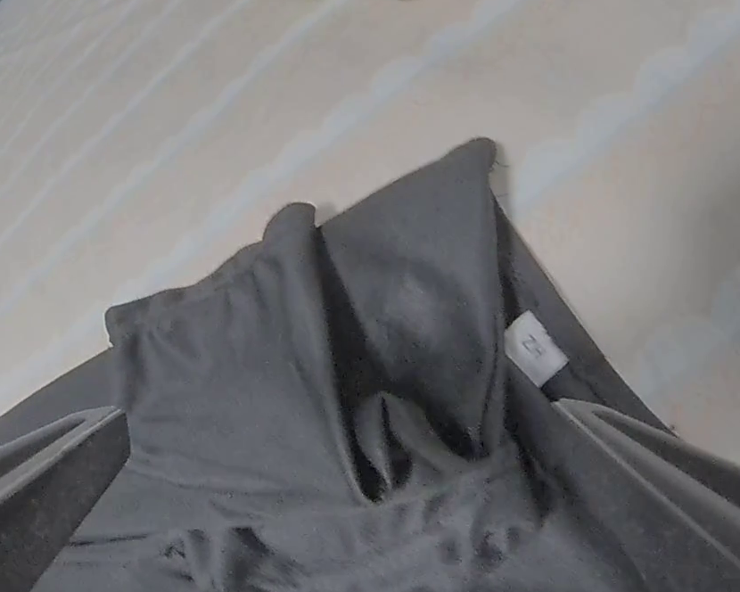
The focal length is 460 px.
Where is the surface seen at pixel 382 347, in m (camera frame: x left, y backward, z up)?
(-0.005, -0.165, -0.018)

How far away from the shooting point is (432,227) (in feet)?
0.52

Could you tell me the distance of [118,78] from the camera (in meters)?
0.33

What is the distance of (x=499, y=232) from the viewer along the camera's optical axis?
16.5 cm

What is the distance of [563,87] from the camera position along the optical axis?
162 mm

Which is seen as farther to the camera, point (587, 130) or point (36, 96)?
point (36, 96)

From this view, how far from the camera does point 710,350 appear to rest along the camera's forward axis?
12.9cm

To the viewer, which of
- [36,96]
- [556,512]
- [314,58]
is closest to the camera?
[556,512]

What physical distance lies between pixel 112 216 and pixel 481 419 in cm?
26.3

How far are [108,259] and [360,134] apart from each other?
0.19 meters

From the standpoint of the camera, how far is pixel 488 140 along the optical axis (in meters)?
0.17

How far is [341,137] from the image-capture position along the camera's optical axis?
0.670 ft

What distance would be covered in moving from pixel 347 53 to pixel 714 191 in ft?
0.58

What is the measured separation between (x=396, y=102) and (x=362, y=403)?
0.13m

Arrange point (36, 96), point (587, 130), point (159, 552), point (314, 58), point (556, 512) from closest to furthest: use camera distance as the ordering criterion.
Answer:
point (556, 512), point (587, 130), point (159, 552), point (314, 58), point (36, 96)

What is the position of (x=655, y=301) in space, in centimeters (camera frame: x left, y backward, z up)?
(-9.1, -13.9, -0.5)

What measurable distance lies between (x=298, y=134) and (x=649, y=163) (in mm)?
157

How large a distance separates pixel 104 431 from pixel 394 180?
0.14 m

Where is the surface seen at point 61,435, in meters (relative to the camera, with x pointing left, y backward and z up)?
(0.056, -0.076, -0.029)

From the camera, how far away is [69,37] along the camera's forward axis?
0.43 meters

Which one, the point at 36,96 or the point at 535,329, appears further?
the point at 36,96

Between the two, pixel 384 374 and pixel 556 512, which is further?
pixel 384 374

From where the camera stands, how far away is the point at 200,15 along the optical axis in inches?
11.38
